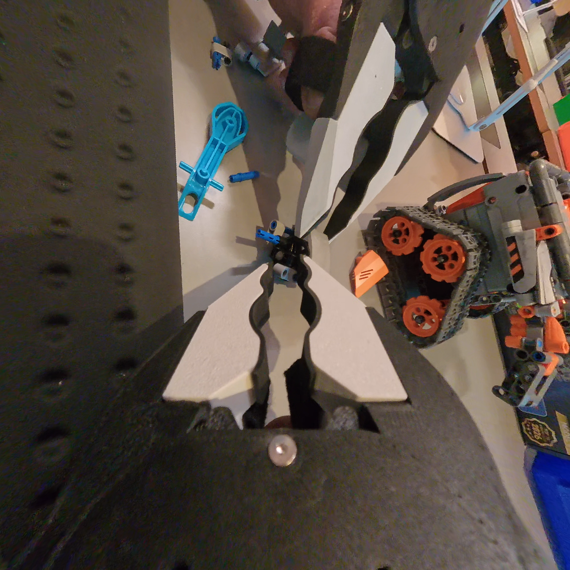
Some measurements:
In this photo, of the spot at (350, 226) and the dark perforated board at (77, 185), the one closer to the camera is the dark perforated board at (77, 185).
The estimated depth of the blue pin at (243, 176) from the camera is 6.8 in.
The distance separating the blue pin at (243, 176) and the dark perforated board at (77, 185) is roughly 3.8 in.
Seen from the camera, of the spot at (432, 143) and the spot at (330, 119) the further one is the spot at (432, 143).
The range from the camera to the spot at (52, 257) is 4.0 in.
